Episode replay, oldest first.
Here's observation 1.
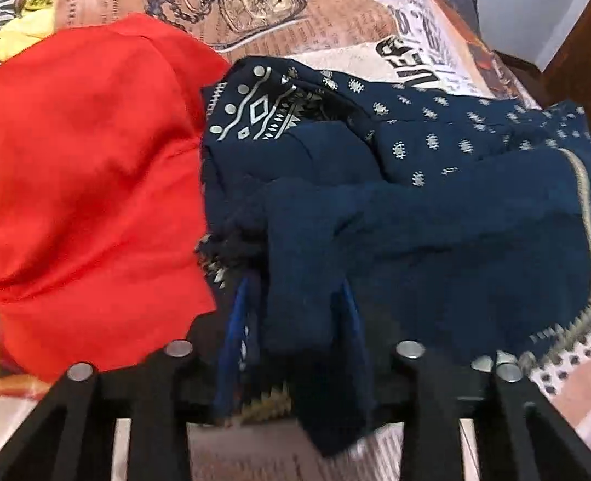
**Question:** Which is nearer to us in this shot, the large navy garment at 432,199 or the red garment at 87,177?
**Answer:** The large navy garment.

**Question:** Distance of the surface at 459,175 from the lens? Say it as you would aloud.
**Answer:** Sixteen centimetres.

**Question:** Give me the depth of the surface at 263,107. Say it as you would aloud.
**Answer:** Twenty-three centimetres.

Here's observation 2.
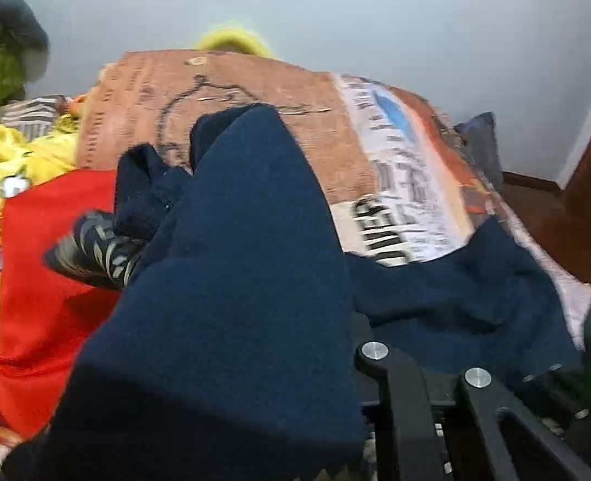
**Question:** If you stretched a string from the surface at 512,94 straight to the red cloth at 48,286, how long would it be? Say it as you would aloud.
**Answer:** One hundred eighty-six centimetres.

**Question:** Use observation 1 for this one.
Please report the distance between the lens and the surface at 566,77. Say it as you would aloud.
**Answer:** One hundred thirty-six centimetres.

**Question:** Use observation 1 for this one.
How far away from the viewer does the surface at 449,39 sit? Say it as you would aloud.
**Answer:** Forty centimetres.

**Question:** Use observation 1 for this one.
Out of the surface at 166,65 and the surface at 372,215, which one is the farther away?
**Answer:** The surface at 166,65.

